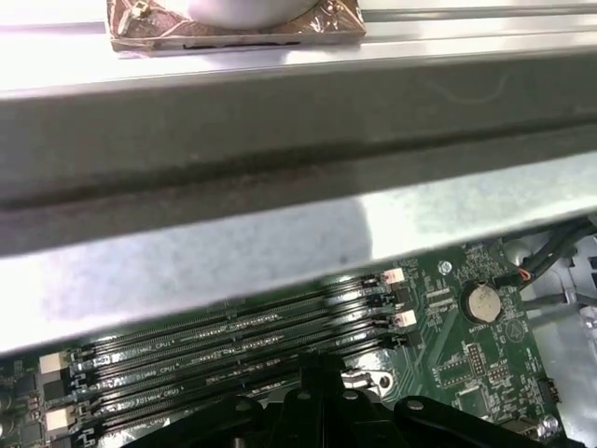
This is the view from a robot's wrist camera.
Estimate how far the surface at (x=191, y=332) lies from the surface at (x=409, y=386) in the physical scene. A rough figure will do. 0.11 m
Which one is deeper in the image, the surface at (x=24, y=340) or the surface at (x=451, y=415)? The surface at (x=451, y=415)
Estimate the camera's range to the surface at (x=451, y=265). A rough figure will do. 0.21 m
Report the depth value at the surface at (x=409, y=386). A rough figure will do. 0.19 m
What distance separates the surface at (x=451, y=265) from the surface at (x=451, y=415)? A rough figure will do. 0.13 m
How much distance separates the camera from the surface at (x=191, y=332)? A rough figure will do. 0.17 m
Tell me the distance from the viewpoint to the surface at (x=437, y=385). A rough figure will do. 0.19 m
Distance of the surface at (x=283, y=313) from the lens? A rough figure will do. 0.18 m
